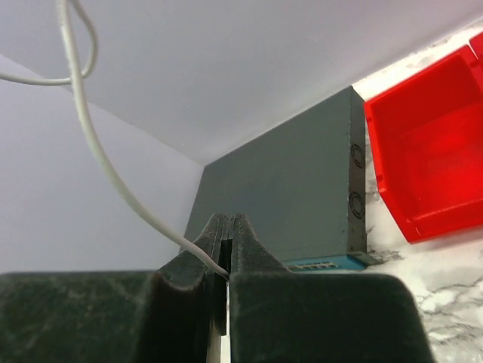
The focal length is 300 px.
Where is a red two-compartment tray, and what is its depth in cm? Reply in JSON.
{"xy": [425, 122], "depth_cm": 38.6}
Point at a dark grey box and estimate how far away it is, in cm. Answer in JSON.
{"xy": [296, 178], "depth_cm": 48.3}
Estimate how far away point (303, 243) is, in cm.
40.8
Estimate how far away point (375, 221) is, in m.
0.387
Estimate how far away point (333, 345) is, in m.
0.029
